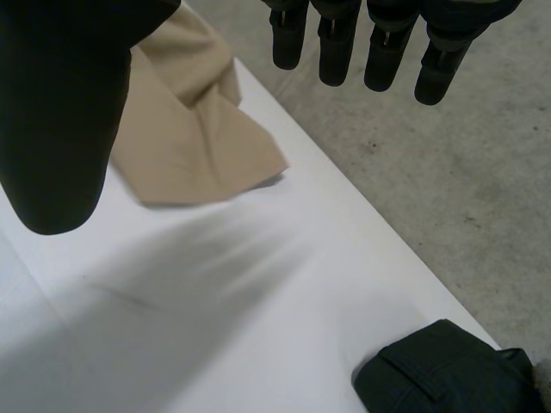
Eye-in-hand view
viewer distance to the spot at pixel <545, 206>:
51 cm.
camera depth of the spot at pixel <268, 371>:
24 cm.
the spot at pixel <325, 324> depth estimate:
31 cm.
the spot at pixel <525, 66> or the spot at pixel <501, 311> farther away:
The spot at pixel <501, 311>.
